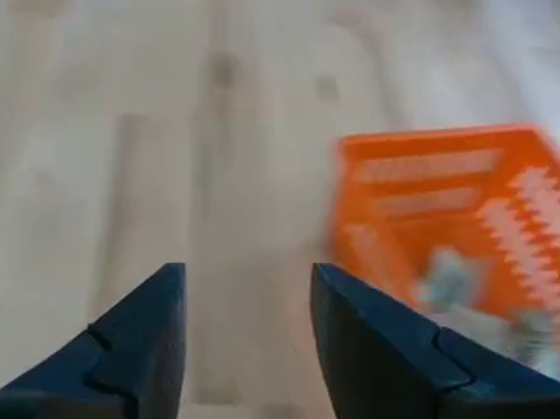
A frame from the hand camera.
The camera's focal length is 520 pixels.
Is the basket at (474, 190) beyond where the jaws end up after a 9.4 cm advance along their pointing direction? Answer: Yes.
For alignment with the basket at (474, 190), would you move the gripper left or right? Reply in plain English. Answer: Compared with the jaws, the basket at (474, 190) is off to the right.
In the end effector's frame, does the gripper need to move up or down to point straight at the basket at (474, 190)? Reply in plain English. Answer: To aim directly at the basket at (474, 190), the end effector must shift, in its own frame, down.
